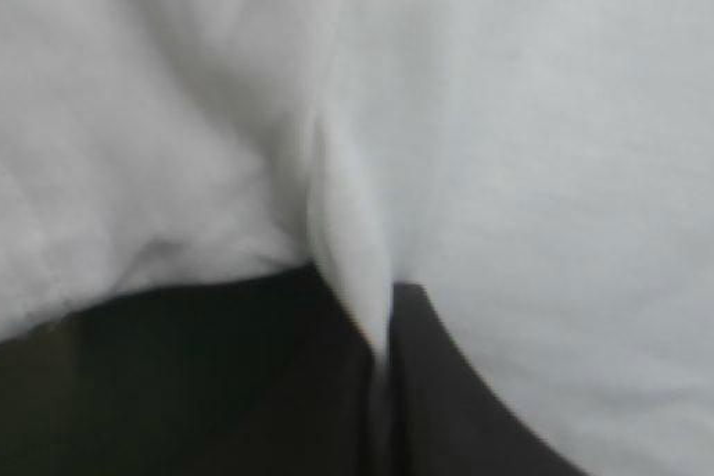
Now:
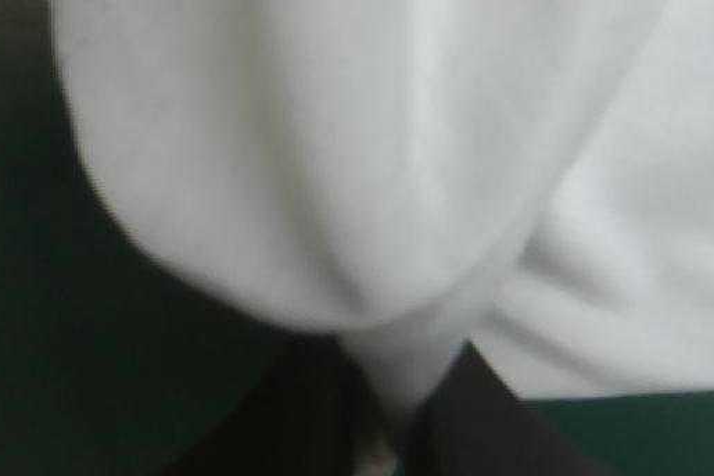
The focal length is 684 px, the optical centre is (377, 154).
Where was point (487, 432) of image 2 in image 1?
on the gripper
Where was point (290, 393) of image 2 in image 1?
on the gripper
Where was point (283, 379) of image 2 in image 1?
on the gripper
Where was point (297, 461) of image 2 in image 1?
on the gripper
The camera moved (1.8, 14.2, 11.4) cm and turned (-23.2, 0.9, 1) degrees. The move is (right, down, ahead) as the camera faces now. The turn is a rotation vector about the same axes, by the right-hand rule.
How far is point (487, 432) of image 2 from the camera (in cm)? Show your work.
Same point in image 1: it moves with the camera, so can't triangulate
Depth by eye ~ 7.4 cm
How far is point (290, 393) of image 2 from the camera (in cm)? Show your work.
Same point in image 1: it moves with the camera, so can't triangulate
Depth by eye ~ 8.2 cm
